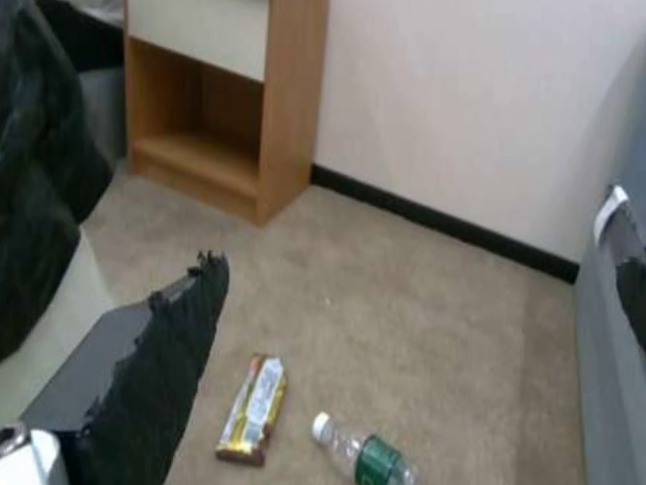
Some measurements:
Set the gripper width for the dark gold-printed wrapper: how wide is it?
about 7.1cm

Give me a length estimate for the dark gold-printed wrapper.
about 17.6cm

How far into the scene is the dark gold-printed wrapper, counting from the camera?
about 75.6cm

